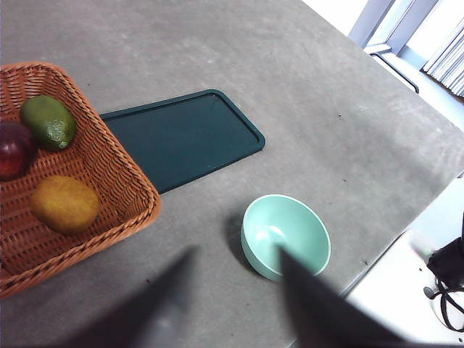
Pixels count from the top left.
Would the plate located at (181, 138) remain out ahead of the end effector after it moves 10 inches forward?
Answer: Yes
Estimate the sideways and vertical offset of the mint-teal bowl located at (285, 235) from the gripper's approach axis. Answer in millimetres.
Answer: Right 67 millimetres, down 175 millimetres
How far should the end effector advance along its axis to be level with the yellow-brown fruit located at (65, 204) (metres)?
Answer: 0.208 metres
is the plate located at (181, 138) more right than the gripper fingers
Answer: No
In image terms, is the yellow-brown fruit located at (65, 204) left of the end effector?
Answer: Yes
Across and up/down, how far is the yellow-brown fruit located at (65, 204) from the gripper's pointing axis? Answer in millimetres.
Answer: Left 181 millimetres, down 80 millimetres
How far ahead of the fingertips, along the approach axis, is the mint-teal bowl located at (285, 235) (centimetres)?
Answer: 30.3 centimetres
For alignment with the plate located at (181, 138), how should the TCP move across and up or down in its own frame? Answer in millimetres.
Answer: Left 92 millimetres, down 61 millimetres
